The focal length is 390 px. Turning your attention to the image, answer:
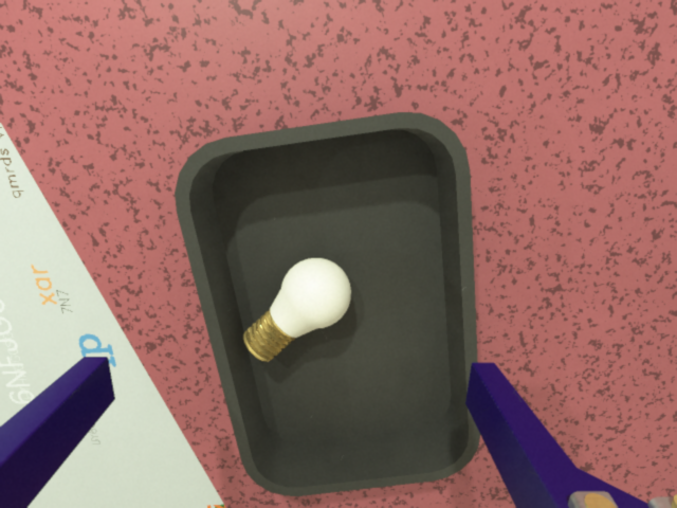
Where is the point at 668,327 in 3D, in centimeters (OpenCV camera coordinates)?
(15.7, 3.5, 18.6)

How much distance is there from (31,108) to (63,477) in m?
0.191

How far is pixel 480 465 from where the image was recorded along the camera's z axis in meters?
0.208

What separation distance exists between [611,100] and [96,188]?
0.704ft

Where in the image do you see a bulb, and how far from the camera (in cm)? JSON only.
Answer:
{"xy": [300, 307], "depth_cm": 14.8}

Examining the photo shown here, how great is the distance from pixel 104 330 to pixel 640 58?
259 millimetres

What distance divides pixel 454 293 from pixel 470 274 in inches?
0.63

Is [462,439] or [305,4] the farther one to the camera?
[462,439]

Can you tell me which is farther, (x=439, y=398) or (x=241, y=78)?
(x=439, y=398)

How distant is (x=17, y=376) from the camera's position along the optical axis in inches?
7.64

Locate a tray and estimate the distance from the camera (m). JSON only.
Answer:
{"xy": [397, 321], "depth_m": 0.180}

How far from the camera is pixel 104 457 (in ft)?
0.685

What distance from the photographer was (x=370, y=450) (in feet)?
0.619

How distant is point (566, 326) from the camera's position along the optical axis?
0.185 m

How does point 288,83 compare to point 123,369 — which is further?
point 123,369

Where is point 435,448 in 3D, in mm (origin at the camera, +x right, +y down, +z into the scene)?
(45, 91, 183)

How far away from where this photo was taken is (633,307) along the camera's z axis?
18.3cm

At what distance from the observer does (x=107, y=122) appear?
157 mm

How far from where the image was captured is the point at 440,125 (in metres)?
0.130
